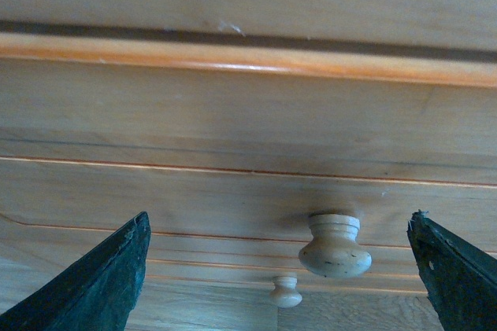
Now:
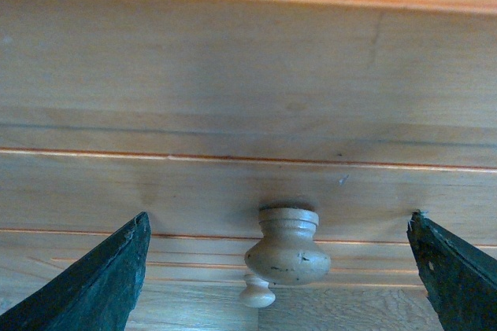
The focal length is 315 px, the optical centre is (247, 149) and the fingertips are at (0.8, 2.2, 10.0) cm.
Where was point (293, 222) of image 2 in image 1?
[340, 226]
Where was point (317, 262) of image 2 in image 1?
[362, 258]
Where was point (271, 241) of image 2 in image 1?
[323, 241]
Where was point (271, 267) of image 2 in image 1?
[325, 262]
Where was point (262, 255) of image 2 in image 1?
[317, 252]
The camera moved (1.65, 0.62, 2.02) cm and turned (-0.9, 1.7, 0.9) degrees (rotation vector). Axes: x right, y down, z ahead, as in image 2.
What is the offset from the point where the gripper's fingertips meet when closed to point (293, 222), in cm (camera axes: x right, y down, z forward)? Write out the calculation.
Match in image 1: (340, 226)
Lens distortion: small
Corrected for the turn = (340, 226) rotated by (0.9, -1.7, -0.9) degrees = (331, 219)
Disparity in x = 331 − 293 = 38 px
Pixels from centre = 331 − 247 = 84 px
Depth = (focal length × move right − pixels from centre × move ahead) / disparity = (315 × 1.65 − 84 × 2.02) / 38 = (519.75 − 169.68) / 38 = 350.07 / 38 = 9.2 cm
Right of the camera = (x − centre x) × depth / focal length = (293 − 247) × 9.2 / 315 = 1.3 cm
Down from the camera = (y − centre y) × depth / focal length = (222 − 149) × 9.2 / 315 = 2.1 cm
From the fingertips = (right, down, depth) − fingertips = (1.3, 2.1, 9.2) − (0.8, 2.2, 10.0) = (0.5, -0.1, -0.8) cm
Would closing now pinch that exact spot? yes
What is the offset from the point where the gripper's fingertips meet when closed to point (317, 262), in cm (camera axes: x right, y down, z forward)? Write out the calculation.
Match in image 1: (362, 258)
Lens distortion: small
Corrected for the turn = (362, 258) rotated by (0.9, -1.7, -0.9) degrees = (353, 250)
Disparity in x = 353 − 317 = 36 px
Pixels from centre = 353 − 247 = 106 px
Depth = (focal length × move right − pixels from centre × move ahead) / disparity = (315 × 1.65 − 106 × 2.02) / 36 = (519.75 − 214.12) / 36 = 305.63 / 36 = 8.5 cm
Right of the camera = (x − centre x) × depth / focal length = (317 − 247) × 8.5 / 315 = 1.9 cm
Down from the camera = (y − centre y) × depth / focal length = (262 − 149) × 8.5 / 315 = 3.0 cm
From the fingertips = (right, down, depth) − fingertips = (1.9, 3.0, 8.5) − (0.8, 2.2, 10.0) = (1.1, 0.8, -1.5) cm
Would closing now pinch that exact spot? yes
